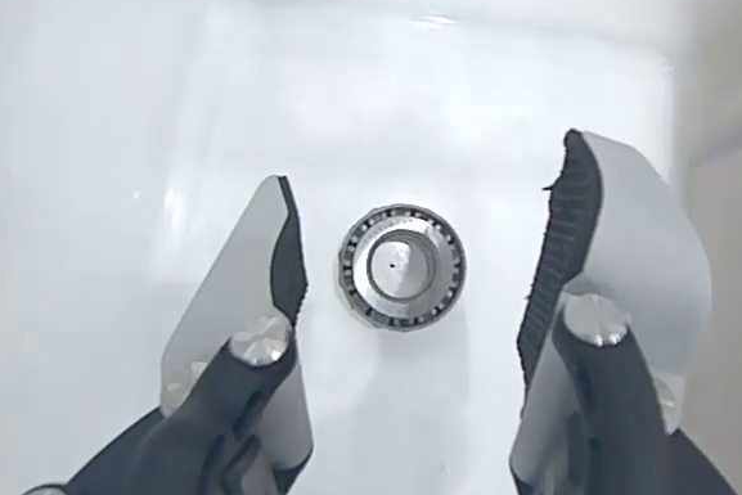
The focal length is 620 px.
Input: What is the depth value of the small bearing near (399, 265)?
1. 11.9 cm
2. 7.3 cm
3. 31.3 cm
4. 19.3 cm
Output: 4
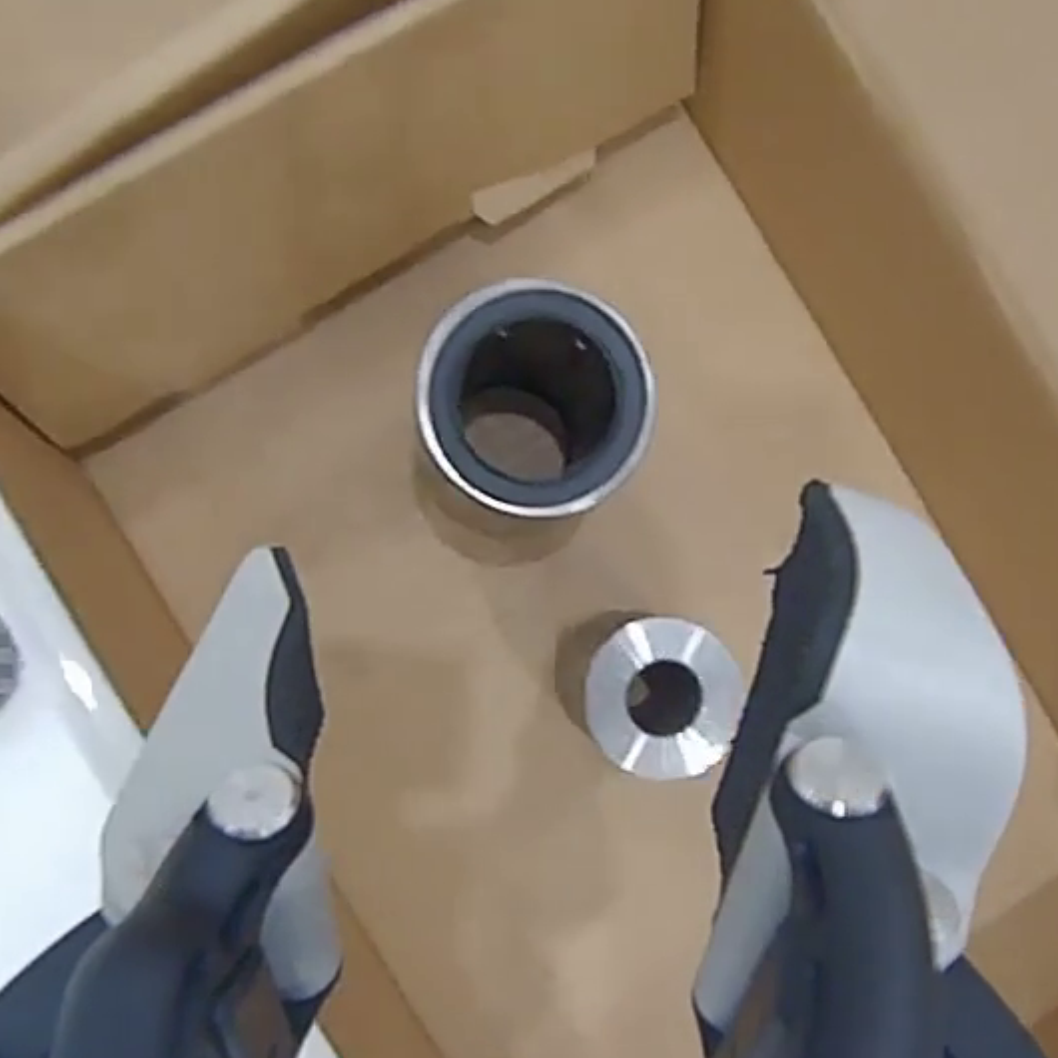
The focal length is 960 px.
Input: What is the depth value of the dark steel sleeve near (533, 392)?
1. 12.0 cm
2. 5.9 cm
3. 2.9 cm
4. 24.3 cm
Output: 4
